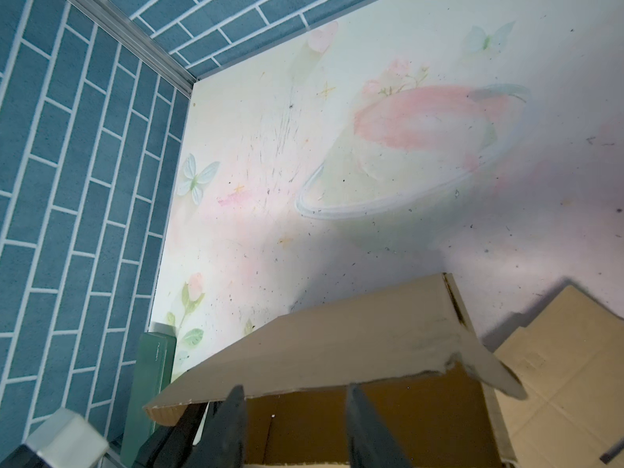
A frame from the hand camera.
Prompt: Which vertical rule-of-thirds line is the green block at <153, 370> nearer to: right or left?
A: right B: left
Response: B

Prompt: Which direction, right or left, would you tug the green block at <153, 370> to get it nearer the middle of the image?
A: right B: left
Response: A

